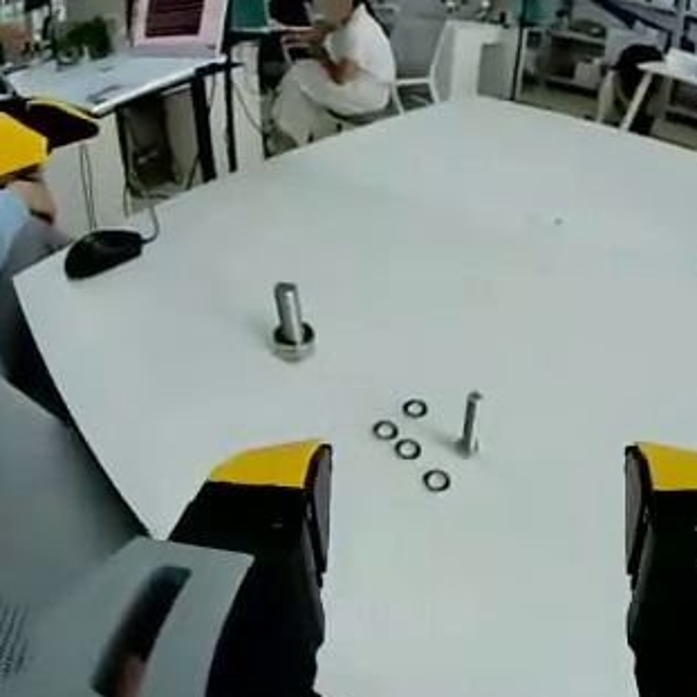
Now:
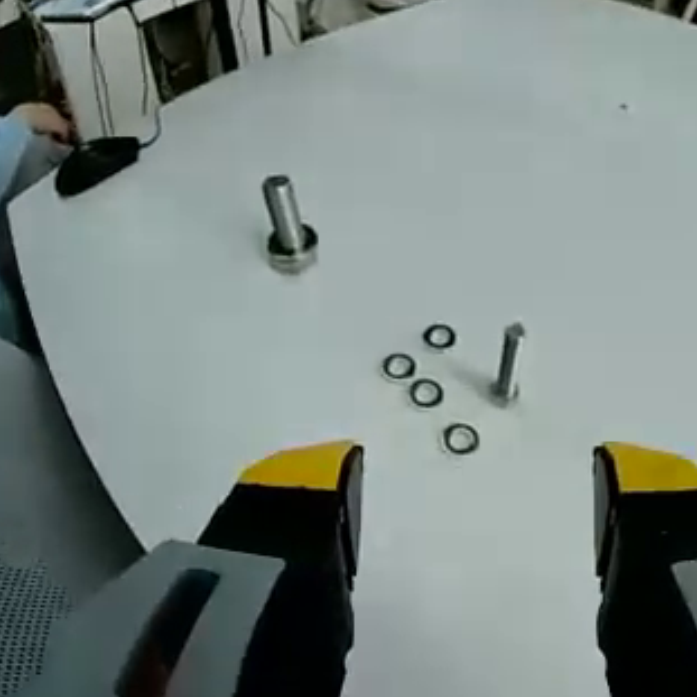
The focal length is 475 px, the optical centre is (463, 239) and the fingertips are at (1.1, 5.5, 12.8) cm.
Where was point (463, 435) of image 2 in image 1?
[438, 478]
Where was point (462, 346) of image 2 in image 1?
[432, 415]
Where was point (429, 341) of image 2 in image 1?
[407, 411]
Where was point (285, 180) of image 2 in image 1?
[292, 286]
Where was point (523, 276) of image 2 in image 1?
[485, 353]
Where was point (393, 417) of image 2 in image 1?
[382, 466]
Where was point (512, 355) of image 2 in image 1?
[472, 415]
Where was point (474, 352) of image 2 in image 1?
[441, 419]
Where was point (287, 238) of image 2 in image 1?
[291, 333]
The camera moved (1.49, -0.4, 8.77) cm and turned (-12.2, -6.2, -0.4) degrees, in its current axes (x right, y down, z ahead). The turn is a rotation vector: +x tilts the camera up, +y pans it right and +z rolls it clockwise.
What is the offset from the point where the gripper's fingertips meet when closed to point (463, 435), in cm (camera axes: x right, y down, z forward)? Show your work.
Same point in image 1: (438, 478)
Lens distortion: too large to triangulate
Estimated depth ≈ 22.2 cm
Right of the camera ≈ 0.0 cm
Down from the camera ≈ 9.8 cm
From the fingertips = (right, down, depth) - fingertips = (0.0, 9.8, 22.2) - (1.1, 5.5, 12.8) = (-1.1, 4.3, 9.4) cm
Is that point where the fingertips would close? no
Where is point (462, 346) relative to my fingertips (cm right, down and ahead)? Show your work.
Same point in image 1: (432, 415)
Lens distortion: too large to triangulate
Estimated depth ≈ 26.4 cm
Right of the camera ≈ -0.1 cm
Down from the camera ≈ 6.1 cm
From the fingertips = (right, down, depth) - fingertips = (-0.1, 6.1, 26.4) - (1.1, 5.5, 12.8) = (-1.2, 0.6, 13.6) cm
Is that point where the fingertips would close? no
